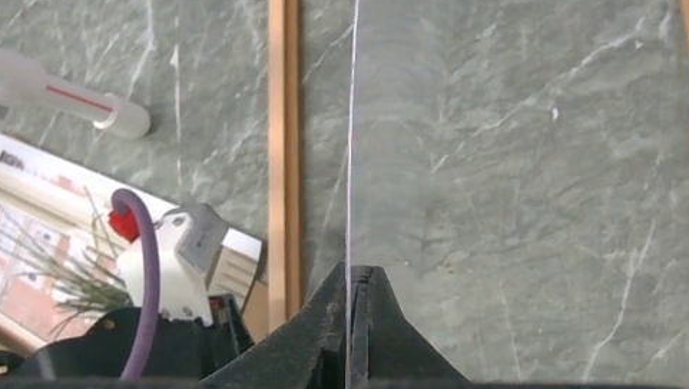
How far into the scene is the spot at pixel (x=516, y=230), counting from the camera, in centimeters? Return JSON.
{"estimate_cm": 43.0}

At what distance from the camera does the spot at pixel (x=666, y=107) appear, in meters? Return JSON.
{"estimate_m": 0.398}

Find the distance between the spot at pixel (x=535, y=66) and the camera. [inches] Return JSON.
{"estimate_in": 17.5}

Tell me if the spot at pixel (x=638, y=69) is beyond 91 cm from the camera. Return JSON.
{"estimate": false}

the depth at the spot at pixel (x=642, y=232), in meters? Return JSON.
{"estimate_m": 0.392}

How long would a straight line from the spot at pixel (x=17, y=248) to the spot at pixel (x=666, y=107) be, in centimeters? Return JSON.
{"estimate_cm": 62.0}

